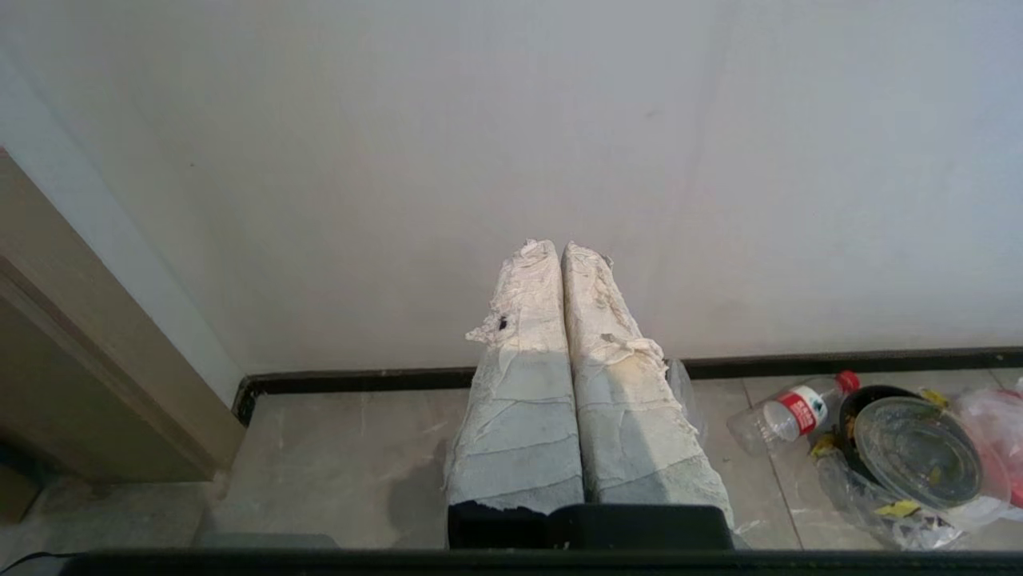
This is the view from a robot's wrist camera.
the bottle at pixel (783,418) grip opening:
6cm
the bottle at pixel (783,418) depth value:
76cm
